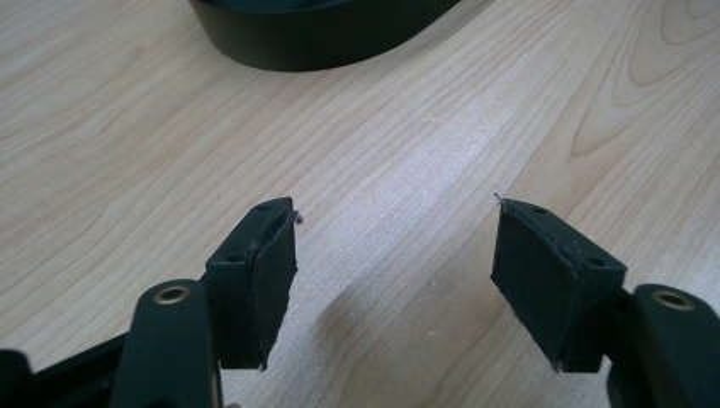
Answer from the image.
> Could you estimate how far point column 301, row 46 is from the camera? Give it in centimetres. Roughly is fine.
17 centimetres
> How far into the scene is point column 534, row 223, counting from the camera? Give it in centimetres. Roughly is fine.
8 centimetres
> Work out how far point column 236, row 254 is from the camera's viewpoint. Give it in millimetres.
72 millimetres
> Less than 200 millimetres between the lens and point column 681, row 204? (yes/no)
Yes
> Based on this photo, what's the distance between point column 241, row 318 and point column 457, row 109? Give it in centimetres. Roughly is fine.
12 centimetres
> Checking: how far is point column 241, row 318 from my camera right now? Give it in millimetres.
71 millimetres
